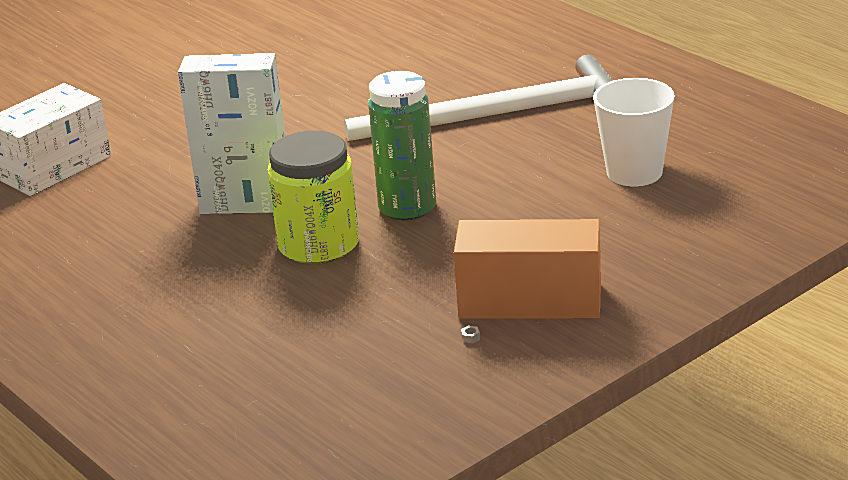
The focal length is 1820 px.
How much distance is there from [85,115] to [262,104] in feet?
0.856

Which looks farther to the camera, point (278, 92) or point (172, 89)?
point (172, 89)

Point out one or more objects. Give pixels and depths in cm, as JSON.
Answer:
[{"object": "cup", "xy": [634, 128], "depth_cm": 187.8}, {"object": "hammer", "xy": [505, 99], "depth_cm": 207.1}]

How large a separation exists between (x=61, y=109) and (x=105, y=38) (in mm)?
350

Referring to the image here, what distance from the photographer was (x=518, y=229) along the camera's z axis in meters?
1.723

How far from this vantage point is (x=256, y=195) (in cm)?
192.1

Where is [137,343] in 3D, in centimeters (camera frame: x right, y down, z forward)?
(-27.3, 9.9, 173.9)

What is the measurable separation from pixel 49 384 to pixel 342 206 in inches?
13.28

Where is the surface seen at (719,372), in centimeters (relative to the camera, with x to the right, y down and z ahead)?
(44.0, 19.7, 271.0)

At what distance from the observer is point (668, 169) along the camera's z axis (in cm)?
195.1

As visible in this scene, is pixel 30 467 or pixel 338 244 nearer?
pixel 338 244

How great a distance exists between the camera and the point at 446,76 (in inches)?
85.76

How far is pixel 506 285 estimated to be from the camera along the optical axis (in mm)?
1710

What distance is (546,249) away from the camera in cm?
168.9

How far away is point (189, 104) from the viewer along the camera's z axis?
1870 millimetres

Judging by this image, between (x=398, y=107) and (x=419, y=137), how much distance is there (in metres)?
0.041

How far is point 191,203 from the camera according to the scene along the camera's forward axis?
196.1cm

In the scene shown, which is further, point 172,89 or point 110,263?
point 172,89
